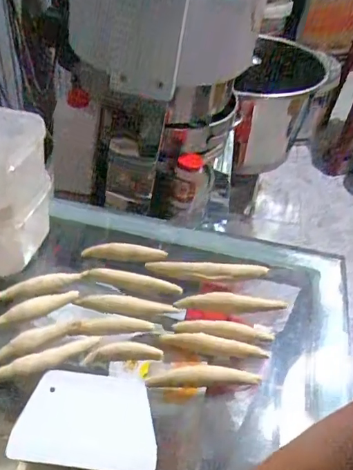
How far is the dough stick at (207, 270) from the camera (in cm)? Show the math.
Edges: (147, 269), (268, 272)
Real size: about 16.9 cm
Size in the image = sqrt((268 - 147)^2 + (272 - 269)^2) = 121 px
Focal length: about 470 px
Distance = focal length * real size / size in the image = 470 * 16.9 / 121 = 65.6 cm
